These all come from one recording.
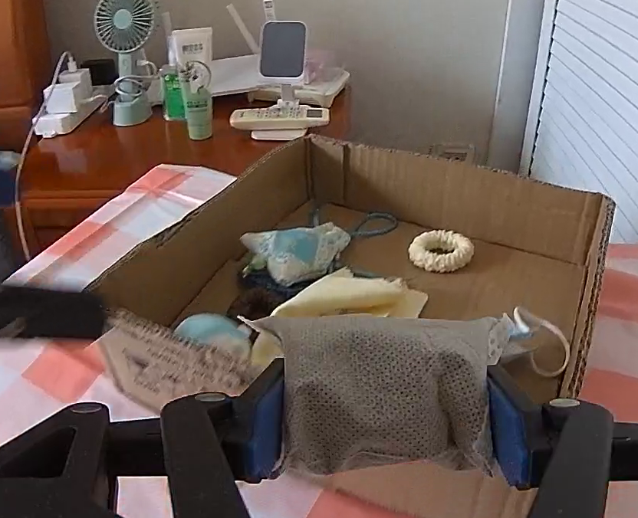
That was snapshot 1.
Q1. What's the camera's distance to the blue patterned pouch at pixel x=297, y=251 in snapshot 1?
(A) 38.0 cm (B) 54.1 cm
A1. A

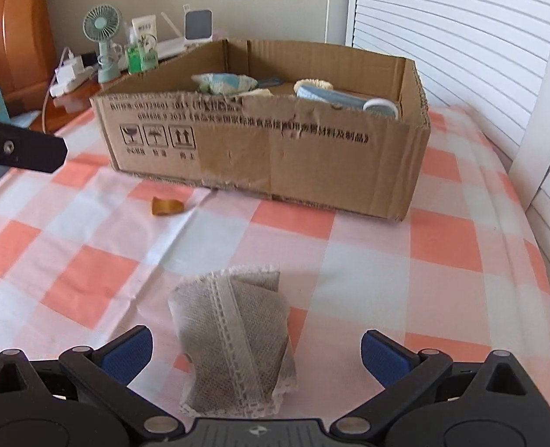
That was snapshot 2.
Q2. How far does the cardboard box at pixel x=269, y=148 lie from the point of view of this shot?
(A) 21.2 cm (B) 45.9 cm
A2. A

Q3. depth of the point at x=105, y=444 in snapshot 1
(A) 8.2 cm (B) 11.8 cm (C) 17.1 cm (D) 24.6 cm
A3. A

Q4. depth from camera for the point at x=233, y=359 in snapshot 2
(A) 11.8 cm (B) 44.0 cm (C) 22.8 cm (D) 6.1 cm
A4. A

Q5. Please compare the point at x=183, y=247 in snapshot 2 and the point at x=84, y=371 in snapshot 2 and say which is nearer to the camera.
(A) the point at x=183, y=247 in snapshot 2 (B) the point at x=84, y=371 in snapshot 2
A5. B

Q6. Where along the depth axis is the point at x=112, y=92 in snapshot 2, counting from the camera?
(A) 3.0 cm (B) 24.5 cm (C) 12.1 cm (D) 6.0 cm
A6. B

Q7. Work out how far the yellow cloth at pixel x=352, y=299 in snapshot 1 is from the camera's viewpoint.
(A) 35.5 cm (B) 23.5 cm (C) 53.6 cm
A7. A

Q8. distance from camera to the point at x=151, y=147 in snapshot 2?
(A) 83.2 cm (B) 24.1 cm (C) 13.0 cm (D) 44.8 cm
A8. B

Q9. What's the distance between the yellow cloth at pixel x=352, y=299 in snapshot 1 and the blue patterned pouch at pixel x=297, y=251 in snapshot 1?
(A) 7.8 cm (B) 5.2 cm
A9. B

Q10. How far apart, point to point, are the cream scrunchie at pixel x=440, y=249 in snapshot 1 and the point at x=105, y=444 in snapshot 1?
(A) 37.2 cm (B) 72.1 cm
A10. A

